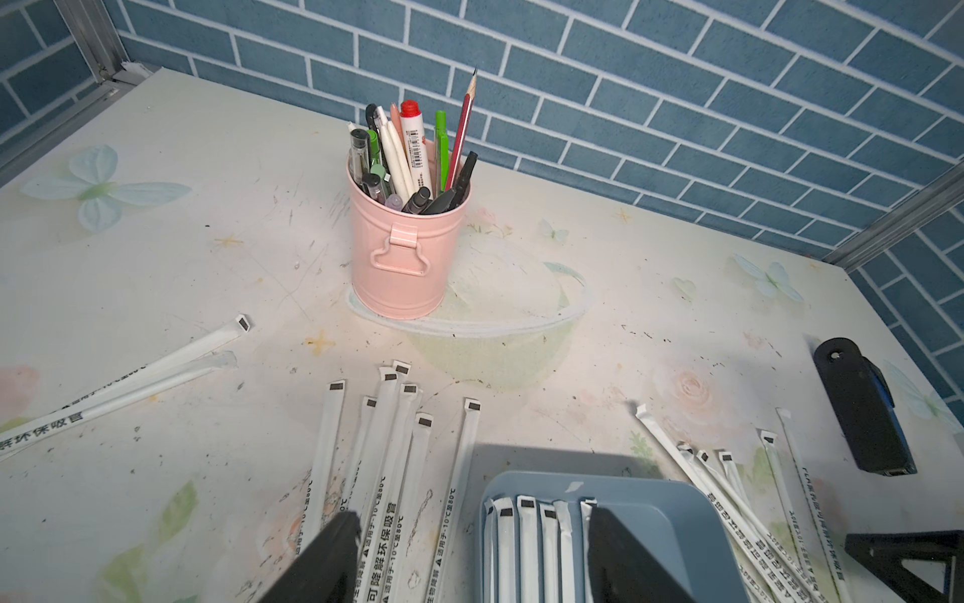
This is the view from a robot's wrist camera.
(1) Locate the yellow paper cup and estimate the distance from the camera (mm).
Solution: The camera can't see the yellow paper cup from here.
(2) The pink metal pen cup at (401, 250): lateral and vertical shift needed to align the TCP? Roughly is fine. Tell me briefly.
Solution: 52 mm to the left and 19 mm up, roughly.
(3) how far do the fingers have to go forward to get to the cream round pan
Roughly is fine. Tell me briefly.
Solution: I can't spot any cream round pan.
